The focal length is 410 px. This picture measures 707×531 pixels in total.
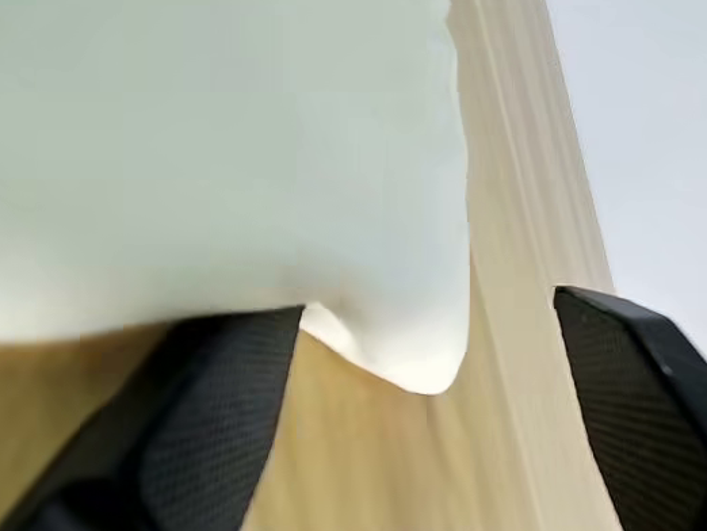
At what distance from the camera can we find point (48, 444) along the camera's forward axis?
0.081 meters

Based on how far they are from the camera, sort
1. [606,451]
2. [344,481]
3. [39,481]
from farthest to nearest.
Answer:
[344,481] → [606,451] → [39,481]

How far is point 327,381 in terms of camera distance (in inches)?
4.43

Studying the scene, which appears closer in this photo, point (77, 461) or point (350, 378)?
point (77, 461)

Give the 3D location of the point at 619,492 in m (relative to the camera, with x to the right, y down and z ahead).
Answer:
(0.046, 0.039, 0.067)

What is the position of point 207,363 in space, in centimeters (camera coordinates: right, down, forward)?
(-2.2, 1.5, 6.4)

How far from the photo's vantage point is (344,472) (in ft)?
0.367

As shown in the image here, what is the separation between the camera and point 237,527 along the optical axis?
0.068 meters

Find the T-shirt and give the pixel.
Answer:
[193, 122]

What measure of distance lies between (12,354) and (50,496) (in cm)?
4.3

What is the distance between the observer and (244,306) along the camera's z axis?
7.6cm

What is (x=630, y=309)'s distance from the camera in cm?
7.3

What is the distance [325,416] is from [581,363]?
0.213 ft

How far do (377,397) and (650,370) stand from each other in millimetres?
81

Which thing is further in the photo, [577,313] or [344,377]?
[344,377]

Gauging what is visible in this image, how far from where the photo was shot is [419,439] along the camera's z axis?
0.451 feet

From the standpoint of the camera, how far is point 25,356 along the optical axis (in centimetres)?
8.0
